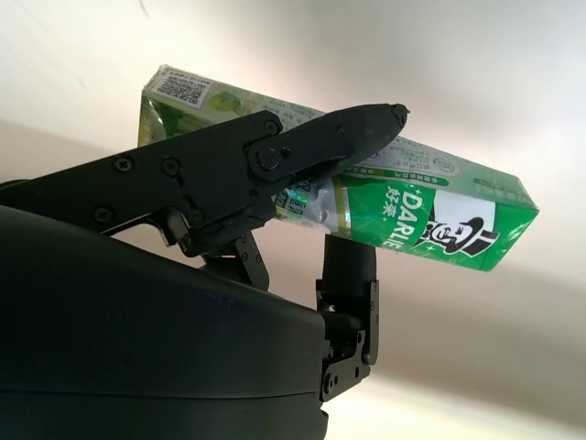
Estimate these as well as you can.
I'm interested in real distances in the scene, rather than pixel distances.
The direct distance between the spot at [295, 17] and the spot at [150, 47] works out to 119 mm.
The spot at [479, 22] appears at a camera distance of 198 mm.
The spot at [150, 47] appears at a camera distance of 270 mm.
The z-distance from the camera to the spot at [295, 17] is 225 mm.
